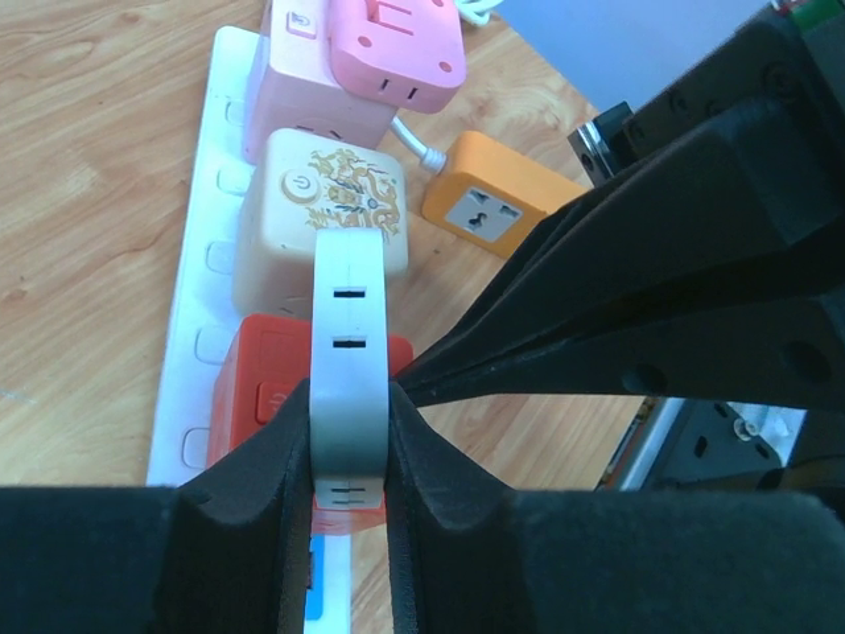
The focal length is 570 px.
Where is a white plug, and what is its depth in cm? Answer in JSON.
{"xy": [350, 285], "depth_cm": 12.8}
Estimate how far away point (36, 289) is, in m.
0.24
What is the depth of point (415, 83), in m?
0.23
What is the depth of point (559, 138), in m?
0.42
